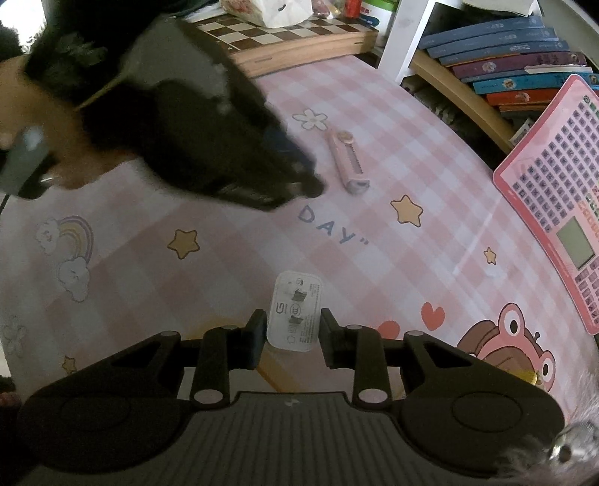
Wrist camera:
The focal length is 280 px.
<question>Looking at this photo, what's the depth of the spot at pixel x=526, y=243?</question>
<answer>25.6 centimeters</answer>
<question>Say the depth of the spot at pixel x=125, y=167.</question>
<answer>23.1 centimeters</answer>
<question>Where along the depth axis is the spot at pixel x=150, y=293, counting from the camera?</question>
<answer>18.8 centimeters</answer>
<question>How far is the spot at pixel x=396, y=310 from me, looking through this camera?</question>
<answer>20.6 centimeters</answer>
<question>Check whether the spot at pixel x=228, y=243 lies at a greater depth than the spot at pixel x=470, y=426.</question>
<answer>yep</answer>
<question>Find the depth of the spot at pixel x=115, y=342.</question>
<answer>17.0 centimeters</answer>
